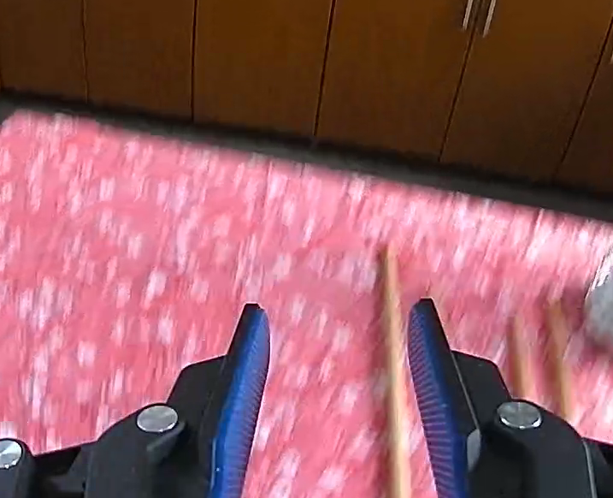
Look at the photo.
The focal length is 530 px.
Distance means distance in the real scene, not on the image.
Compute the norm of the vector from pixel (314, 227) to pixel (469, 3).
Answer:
about 109.0 centimeters
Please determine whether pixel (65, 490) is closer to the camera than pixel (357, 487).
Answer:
yes
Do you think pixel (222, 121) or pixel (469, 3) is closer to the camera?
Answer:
pixel (469, 3)
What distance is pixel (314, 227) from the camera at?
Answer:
about 36.5 centimeters
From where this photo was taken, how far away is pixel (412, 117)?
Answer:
about 142.9 centimeters
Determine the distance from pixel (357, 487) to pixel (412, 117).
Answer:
about 132.0 centimeters
